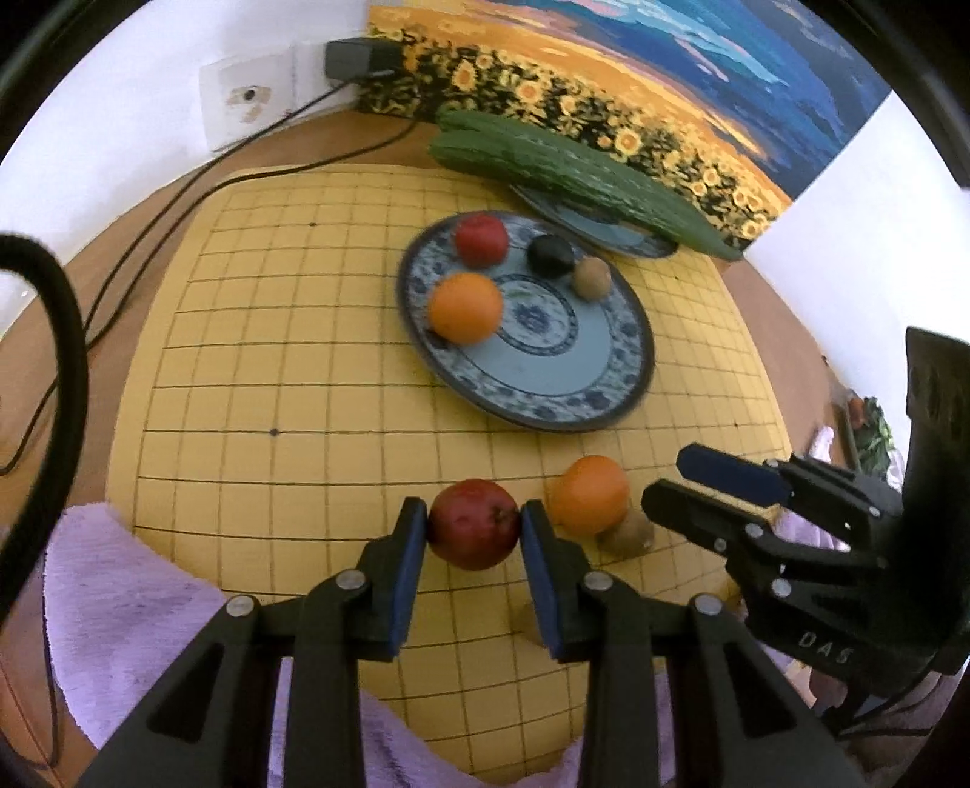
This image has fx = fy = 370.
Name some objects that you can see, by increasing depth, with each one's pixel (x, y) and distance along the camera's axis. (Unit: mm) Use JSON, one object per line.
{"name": "orange fruit", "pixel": [592, 496], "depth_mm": 139}
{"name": "yellow grid board", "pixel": [279, 414], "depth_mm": 146}
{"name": "orange fruit", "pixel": [464, 308], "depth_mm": 153}
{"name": "blue and white plate", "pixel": [556, 360], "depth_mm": 188}
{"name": "green cucumber", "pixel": [513, 151], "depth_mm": 190}
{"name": "brown round fruit", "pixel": [592, 277], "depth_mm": 194}
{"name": "blue and white plate", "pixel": [606, 232], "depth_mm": 254}

